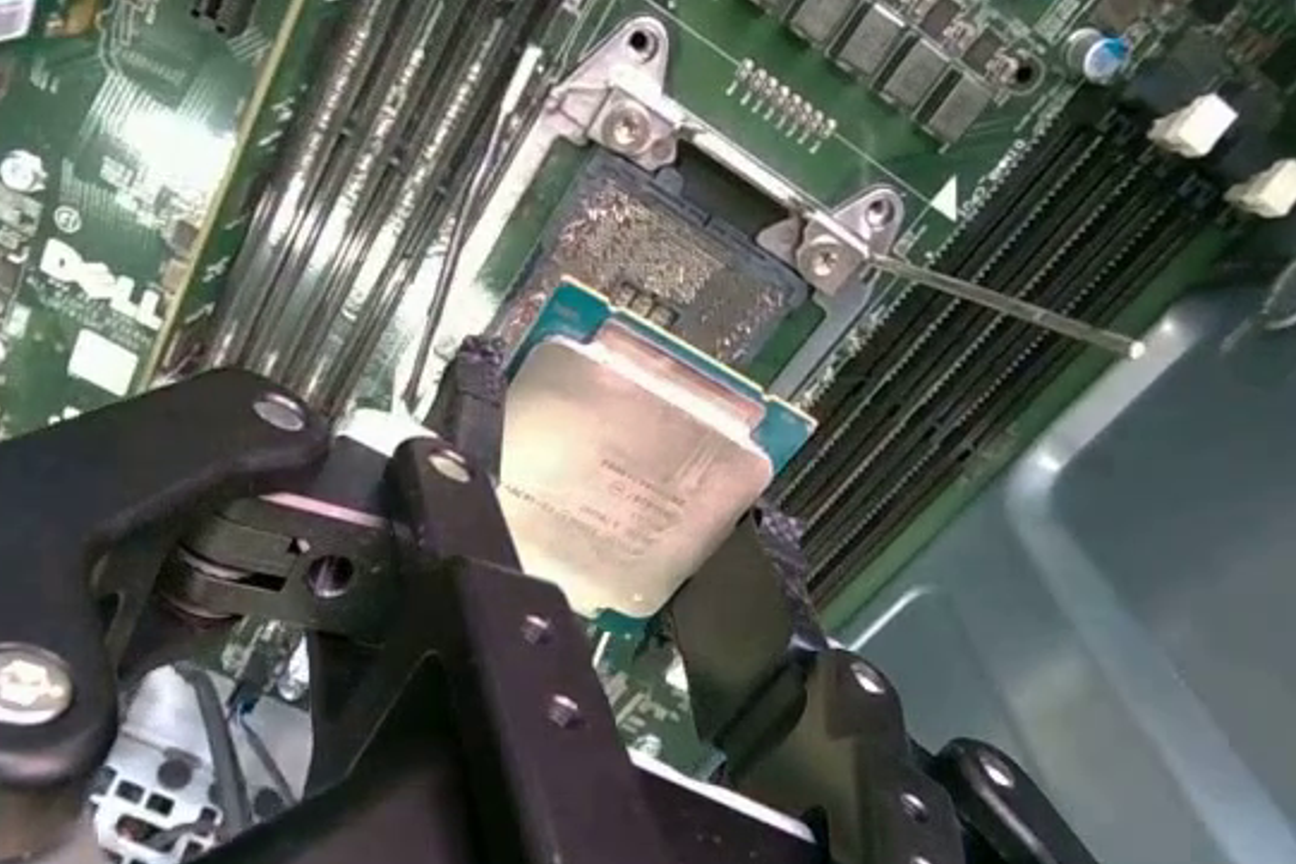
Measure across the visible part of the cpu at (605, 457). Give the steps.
Real size: about 4.2 cm
Opposite edges: (505, 395), (726, 533)
Size in the image = sqrt((726 - 505)^2 + (533 - 395)^2) = 261 px
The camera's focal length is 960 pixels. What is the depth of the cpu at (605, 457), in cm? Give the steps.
Distance from the camera = focal length * real size / size in the image = 960 * 4.2 / 261 = 15.4 cm
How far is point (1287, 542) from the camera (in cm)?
15.3
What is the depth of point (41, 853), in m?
0.063
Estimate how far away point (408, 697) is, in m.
0.090
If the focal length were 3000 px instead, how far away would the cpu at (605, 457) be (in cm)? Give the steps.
Distance from the camera = focal length * real size / size in the image = 3000 * 4.2 / 261 = 48.3 cm
